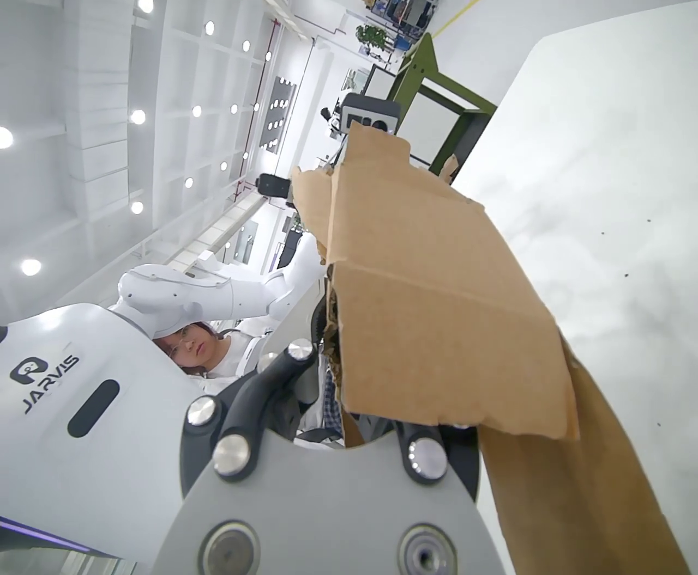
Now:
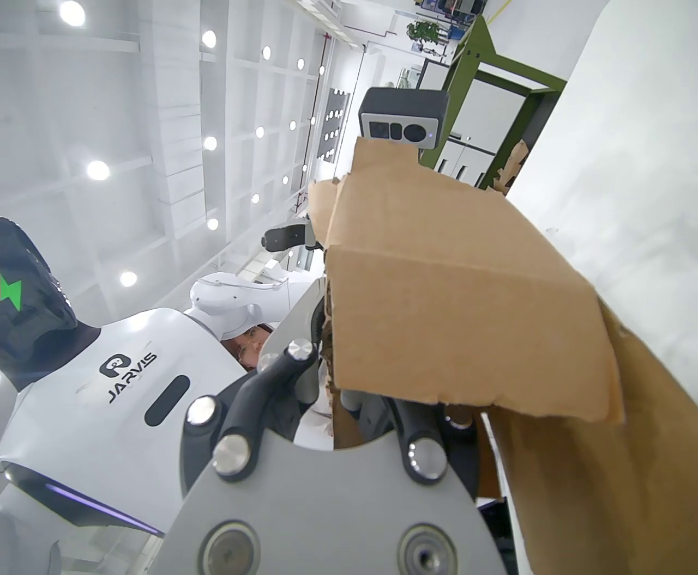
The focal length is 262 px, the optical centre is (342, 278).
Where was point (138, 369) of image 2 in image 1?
[57, 374]
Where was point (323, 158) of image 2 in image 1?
[265, 147]
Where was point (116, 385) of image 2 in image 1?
[32, 393]
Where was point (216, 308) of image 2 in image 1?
[152, 306]
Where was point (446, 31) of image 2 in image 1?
[392, 40]
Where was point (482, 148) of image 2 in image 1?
[418, 157]
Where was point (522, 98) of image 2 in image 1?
[456, 115]
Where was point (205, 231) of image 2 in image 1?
[128, 214]
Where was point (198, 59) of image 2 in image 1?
[131, 23]
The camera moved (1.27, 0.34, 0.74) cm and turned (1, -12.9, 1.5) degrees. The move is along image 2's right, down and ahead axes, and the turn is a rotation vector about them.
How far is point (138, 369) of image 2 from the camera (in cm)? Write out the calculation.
Same point in image 1: (57, 374)
Lens distortion: too large to triangulate
Depth: about 32.1 cm
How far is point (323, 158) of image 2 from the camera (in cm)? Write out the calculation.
Same point in image 1: (265, 147)
Lens distortion: small
Corrected for the turn = (265, 147) rotated by (-1, 12.9, -1.5) degrees = (323, 159)
Disparity in y = 159 - 158 = 1 px, too small to triangulate
Depth: about 670.8 cm
